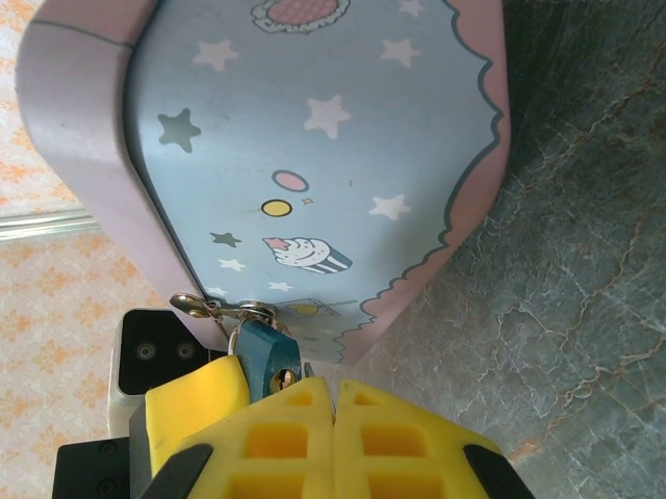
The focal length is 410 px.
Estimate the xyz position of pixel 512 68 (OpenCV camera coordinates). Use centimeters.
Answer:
(6.0, -6.1, 13.8)

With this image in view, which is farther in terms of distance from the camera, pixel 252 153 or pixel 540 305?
pixel 540 305

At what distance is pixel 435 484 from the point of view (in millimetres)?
60

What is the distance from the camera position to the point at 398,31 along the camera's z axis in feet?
0.204

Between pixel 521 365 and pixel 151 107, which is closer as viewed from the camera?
pixel 151 107

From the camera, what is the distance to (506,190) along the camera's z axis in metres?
0.150

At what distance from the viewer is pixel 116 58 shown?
0.062 metres

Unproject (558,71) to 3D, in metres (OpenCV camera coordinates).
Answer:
(0.066, -0.053, 0.121)

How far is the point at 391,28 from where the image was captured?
0.062 m

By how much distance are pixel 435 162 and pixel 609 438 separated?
0.115 metres

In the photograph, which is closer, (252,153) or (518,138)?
(252,153)

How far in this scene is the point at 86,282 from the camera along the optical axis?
30.26 inches

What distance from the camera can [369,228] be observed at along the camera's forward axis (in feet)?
0.262

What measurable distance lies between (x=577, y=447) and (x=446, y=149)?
5.04 inches

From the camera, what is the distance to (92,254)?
2.604 feet

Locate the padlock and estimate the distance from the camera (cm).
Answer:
(266, 351), 10.8 cm

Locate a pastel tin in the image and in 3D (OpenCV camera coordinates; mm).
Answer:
(312, 156), at (-4, -14, 65)

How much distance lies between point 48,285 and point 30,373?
160mm
